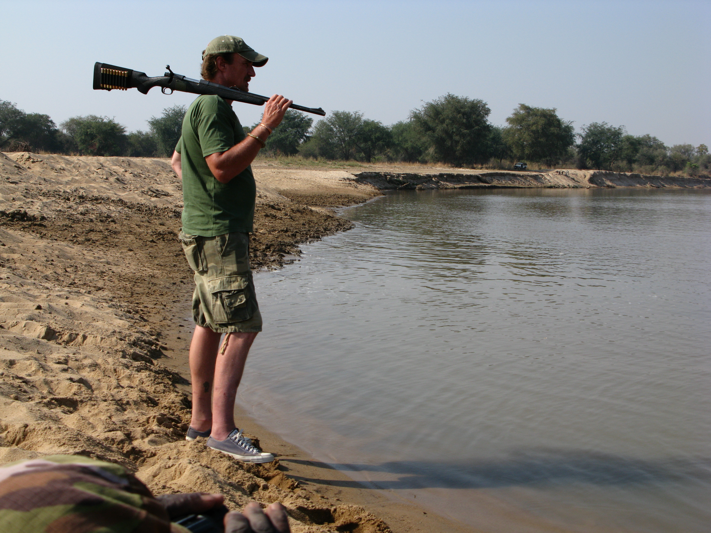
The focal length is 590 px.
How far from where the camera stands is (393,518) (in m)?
2.51

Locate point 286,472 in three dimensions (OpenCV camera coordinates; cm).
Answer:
(-32, 98, 277)

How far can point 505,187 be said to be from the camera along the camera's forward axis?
4328cm

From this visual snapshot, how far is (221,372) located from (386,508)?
94 centimetres

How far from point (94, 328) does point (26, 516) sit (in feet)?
11.5

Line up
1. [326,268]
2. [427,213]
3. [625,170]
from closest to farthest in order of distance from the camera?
[326,268] → [427,213] → [625,170]

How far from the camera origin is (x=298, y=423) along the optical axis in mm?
3518

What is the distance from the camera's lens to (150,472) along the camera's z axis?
2271 mm

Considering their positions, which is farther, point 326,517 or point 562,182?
point 562,182

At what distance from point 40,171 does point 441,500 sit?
1088 centimetres

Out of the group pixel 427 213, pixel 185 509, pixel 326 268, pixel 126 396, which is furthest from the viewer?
pixel 427 213

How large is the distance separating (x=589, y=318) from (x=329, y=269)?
12.5ft

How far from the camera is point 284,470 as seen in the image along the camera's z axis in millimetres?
2791

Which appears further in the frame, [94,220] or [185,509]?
[94,220]

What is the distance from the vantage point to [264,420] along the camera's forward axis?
353 centimetres

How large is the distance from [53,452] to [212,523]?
1.33m

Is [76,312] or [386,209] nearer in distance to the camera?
[76,312]

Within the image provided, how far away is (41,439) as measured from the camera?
226 centimetres

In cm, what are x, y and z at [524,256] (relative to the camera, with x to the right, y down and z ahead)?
(306, -17, 1063)

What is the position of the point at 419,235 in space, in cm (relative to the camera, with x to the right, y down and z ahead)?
(144, -69, 1316)

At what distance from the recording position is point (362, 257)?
9859mm

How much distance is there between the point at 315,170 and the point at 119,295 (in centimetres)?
2585

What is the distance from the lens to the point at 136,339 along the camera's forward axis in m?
4.23
